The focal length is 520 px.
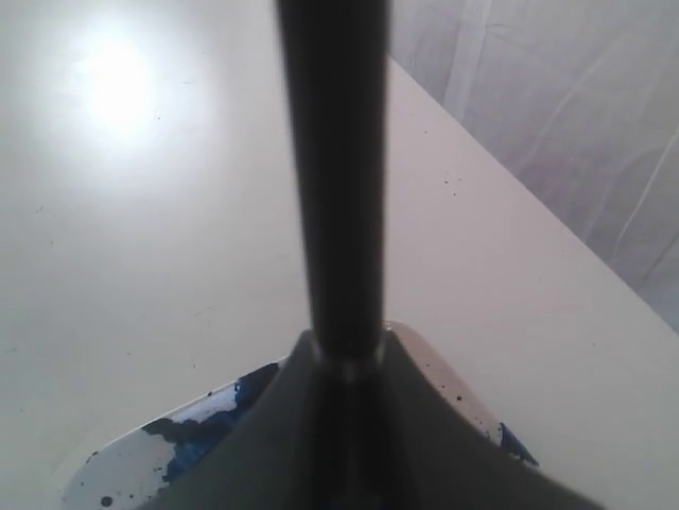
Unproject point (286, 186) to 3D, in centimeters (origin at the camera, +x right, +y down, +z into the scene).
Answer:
(-5.1, -4.5, 51.5)

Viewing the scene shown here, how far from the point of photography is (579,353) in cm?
39.6

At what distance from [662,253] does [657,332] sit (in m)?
0.107

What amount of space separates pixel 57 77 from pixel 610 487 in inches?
26.74

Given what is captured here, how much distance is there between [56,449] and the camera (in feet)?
0.989

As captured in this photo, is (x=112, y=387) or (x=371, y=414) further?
(x=112, y=387)

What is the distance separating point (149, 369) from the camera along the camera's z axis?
1.138 feet

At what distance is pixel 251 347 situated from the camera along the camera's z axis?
1.205ft

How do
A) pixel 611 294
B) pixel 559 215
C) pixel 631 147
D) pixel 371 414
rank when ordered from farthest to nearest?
pixel 559 215, pixel 631 147, pixel 611 294, pixel 371 414

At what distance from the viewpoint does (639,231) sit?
516mm

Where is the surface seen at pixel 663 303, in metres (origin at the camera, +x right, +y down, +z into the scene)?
(0.308, 0.068, 0.501)

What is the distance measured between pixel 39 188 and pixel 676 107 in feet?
1.865

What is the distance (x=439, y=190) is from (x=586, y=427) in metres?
0.261

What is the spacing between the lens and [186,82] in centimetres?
65.5

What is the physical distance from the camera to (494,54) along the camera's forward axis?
678 mm

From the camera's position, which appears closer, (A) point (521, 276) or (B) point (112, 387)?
(B) point (112, 387)

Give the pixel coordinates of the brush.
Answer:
(333, 182)

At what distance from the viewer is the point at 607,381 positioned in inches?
14.92
